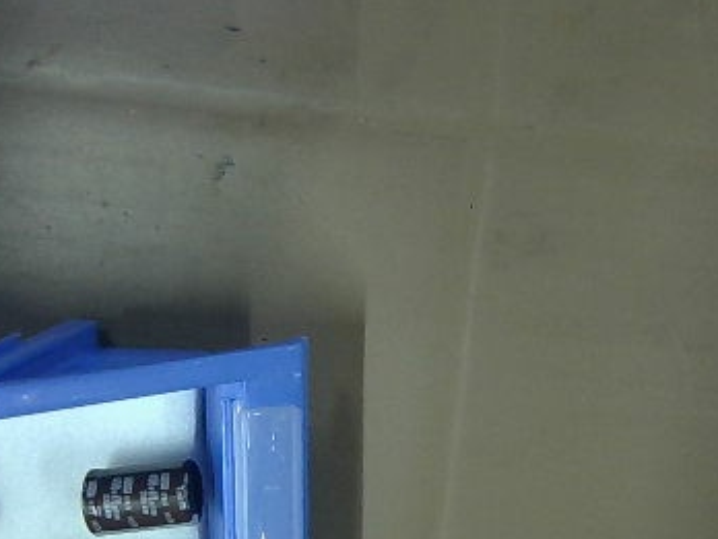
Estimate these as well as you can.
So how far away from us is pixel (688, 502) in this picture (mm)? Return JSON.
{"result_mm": 459}
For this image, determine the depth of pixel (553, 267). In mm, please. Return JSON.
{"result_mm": 450}
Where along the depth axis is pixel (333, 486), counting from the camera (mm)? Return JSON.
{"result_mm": 470}
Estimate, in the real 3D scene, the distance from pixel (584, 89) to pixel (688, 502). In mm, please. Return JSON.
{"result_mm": 209}
